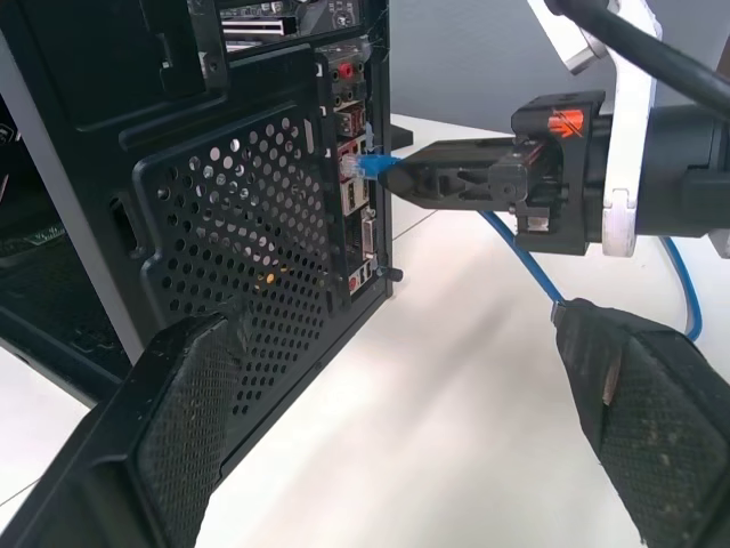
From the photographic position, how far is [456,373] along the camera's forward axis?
278mm

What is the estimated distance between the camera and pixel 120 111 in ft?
0.446

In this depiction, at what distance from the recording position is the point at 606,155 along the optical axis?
0.514ft

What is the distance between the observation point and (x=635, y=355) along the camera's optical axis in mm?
72

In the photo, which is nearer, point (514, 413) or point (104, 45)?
point (104, 45)

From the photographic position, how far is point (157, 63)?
0.463ft

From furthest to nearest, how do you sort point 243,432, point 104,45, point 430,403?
point 430,403 > point 243,432 > point 104,45

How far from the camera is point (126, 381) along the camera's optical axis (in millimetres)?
68

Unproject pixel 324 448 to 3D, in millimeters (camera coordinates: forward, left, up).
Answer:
(240, 21, -91)

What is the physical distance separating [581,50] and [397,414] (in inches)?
7.67

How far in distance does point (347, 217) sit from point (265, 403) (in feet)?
0.372

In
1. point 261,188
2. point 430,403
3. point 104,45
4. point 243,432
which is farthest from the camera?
point 430,403

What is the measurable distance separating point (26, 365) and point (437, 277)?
0.301 m

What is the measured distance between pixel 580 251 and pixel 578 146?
1.64 inches

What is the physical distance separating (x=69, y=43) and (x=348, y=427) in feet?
0.685

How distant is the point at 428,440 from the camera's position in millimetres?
240

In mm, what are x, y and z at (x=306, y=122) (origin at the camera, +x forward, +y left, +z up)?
(208, 27, 72)

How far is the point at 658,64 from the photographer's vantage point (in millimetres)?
93

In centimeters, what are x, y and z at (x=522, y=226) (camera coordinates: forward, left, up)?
(18.5, -6.5, 2.1)

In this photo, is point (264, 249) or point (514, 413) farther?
point (514, 413)

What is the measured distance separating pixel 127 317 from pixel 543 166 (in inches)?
6.24

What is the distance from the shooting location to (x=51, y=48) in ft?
0.381

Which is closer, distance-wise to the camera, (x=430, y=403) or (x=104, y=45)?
(x=104, y=45)
